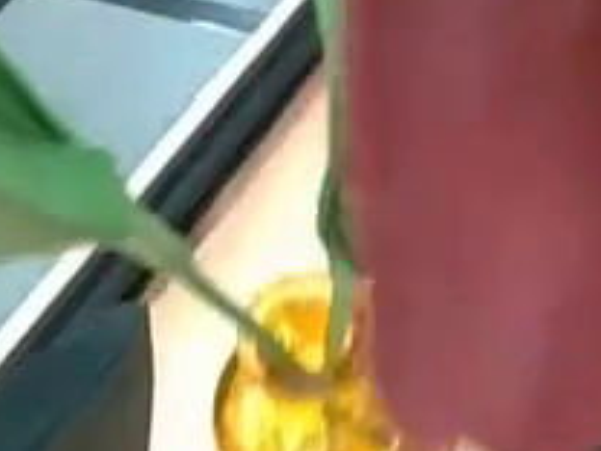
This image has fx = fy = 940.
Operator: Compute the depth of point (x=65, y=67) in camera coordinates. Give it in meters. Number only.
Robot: 1.83
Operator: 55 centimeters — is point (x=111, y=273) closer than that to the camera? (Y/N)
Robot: Y
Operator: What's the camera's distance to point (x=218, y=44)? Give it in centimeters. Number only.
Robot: 180
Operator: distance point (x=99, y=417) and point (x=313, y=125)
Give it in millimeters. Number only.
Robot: 360
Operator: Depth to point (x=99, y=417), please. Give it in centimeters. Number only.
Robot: 8
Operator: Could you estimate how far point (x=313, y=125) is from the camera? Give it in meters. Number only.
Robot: 0.44
